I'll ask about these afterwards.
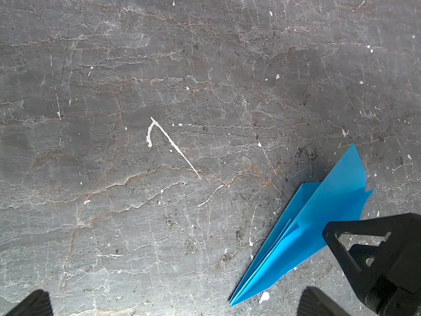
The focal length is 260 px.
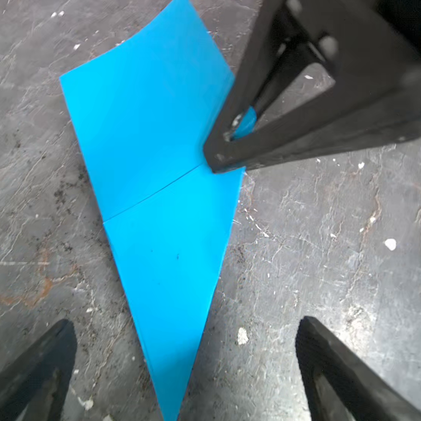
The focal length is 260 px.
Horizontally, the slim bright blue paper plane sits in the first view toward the right.
